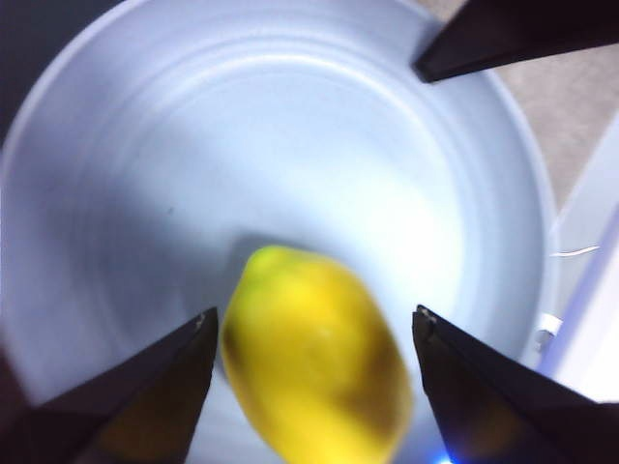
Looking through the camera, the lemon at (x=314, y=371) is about 13.2 centimeters away.
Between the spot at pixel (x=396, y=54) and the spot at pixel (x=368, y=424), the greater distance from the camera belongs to the spot at pixel (x=396, y=54).
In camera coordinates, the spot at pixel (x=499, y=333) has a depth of 19.0 centimeters.
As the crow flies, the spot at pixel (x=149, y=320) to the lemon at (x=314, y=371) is 7.1 centimeters.
